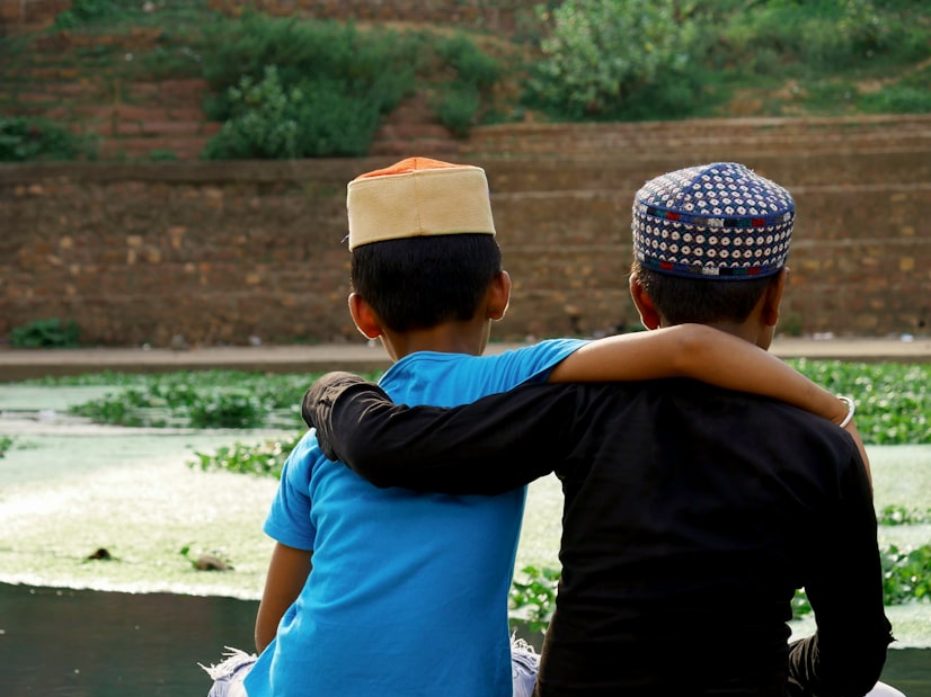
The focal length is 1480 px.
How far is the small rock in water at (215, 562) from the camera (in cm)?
516.4
